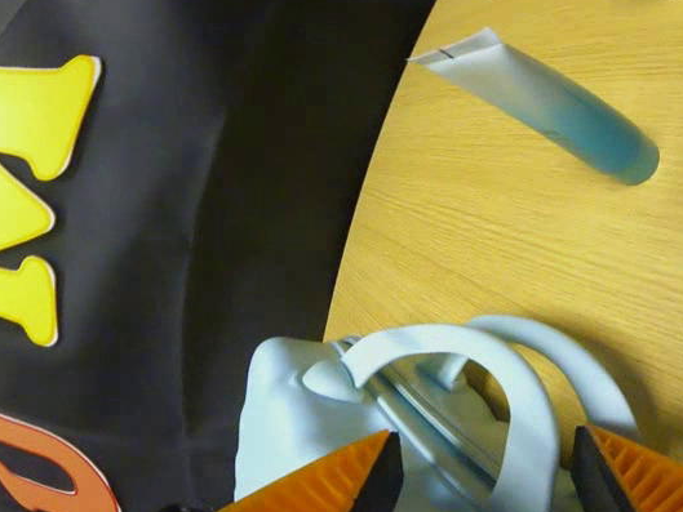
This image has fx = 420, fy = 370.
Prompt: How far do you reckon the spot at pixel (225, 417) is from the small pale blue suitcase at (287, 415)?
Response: 38.5 centimetres

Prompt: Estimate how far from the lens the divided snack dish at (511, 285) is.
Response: This image doesn't seem to have a divided snack dish in it.

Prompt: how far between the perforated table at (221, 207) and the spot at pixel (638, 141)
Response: I don't see any perforated table in this image.

